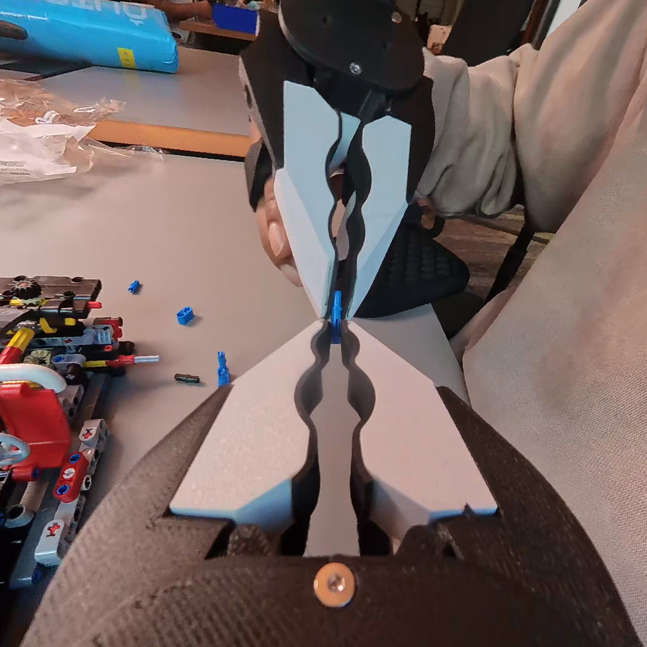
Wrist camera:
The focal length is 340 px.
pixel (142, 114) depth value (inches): 24
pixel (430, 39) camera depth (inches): 157
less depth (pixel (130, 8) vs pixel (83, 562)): pixel (83, 562)
